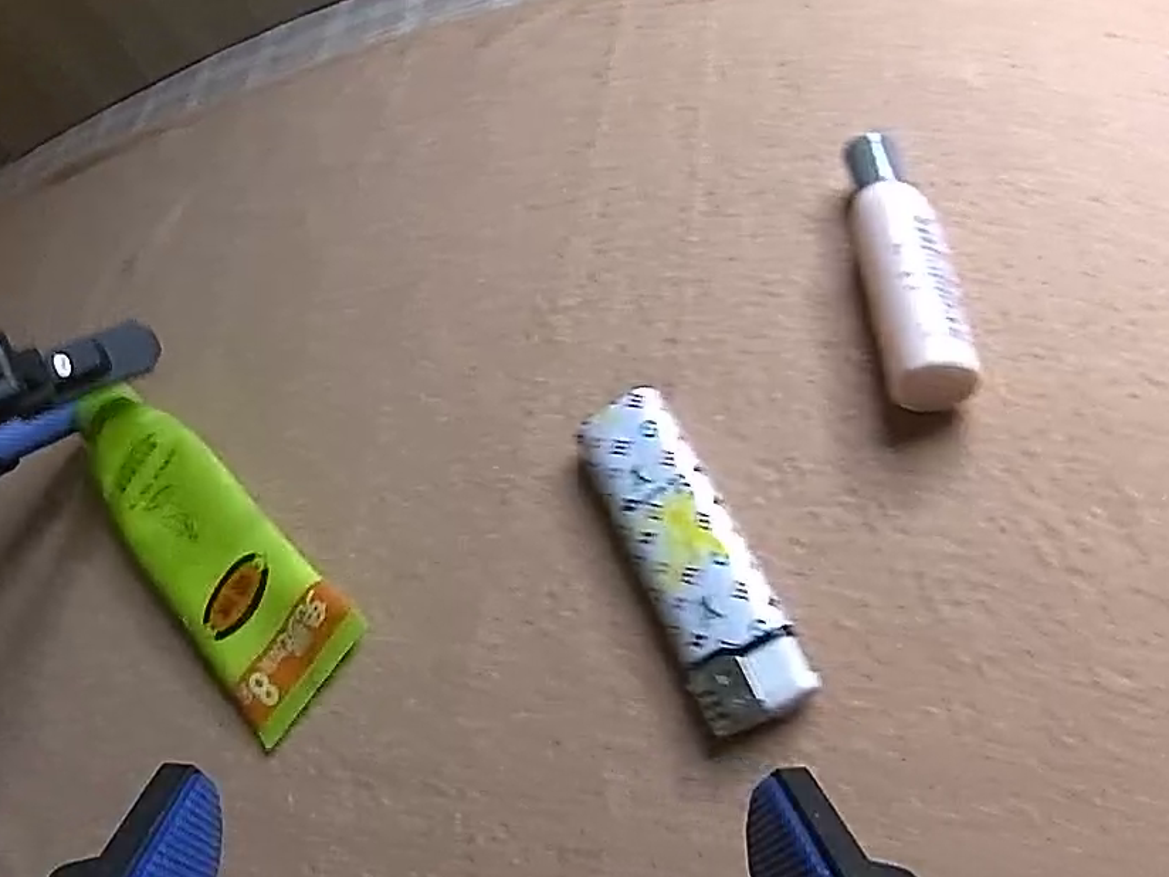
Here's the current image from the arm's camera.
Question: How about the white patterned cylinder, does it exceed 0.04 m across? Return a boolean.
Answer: False

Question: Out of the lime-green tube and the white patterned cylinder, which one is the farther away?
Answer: lime-green tube

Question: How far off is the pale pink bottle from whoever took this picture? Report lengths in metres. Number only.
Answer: 0.169

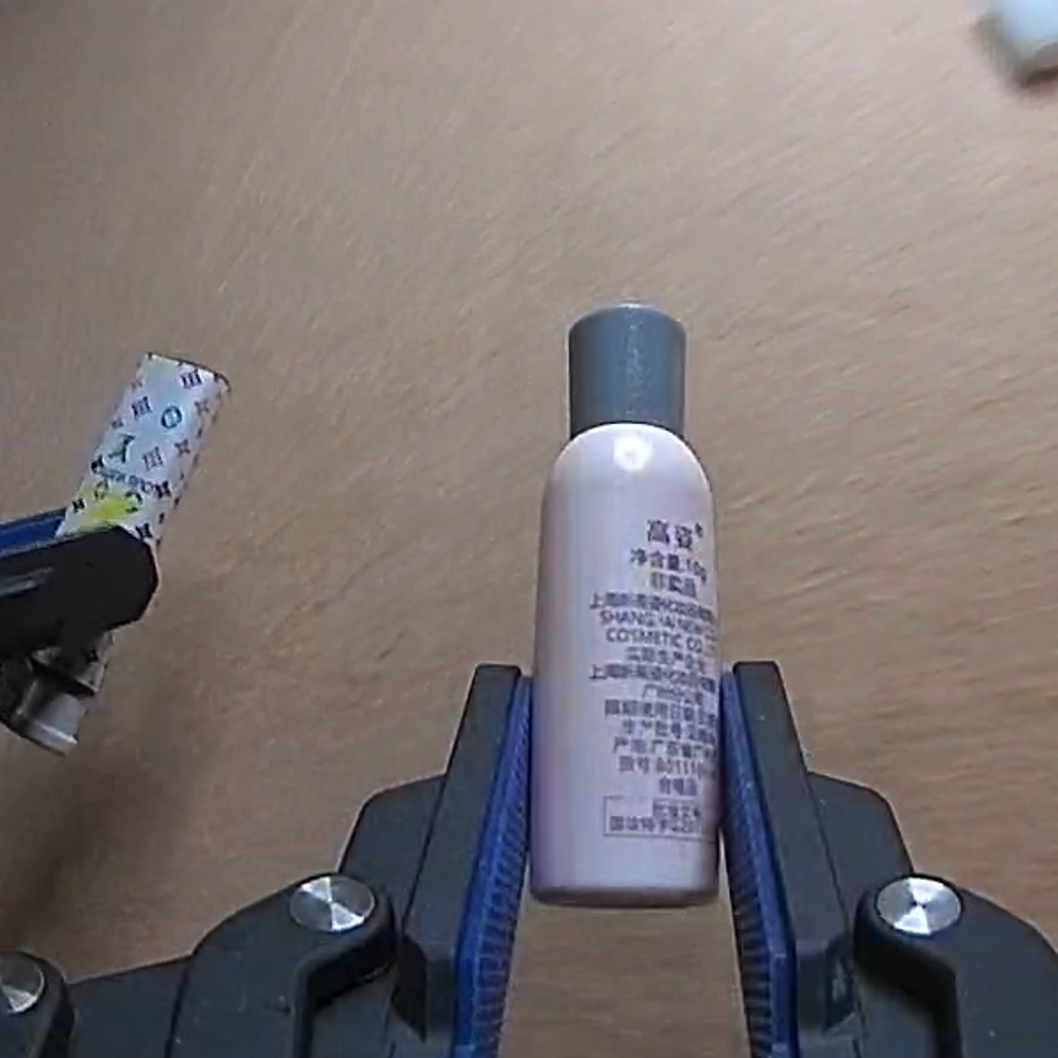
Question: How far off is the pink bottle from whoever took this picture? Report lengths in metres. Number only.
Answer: 0.115

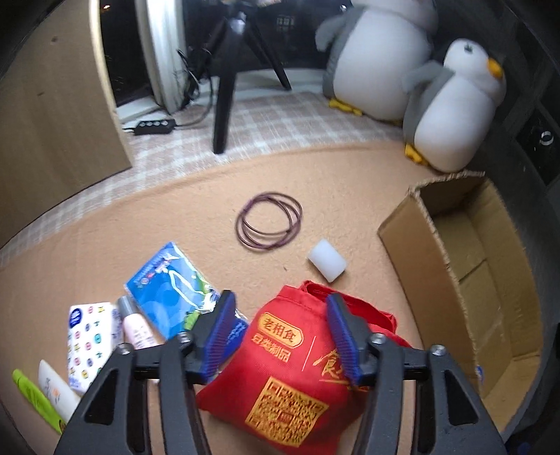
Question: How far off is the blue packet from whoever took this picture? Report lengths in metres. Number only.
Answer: 0.144

